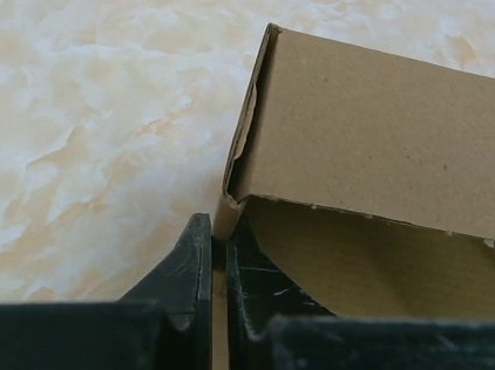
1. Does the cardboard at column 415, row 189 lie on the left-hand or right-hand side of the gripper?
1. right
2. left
1
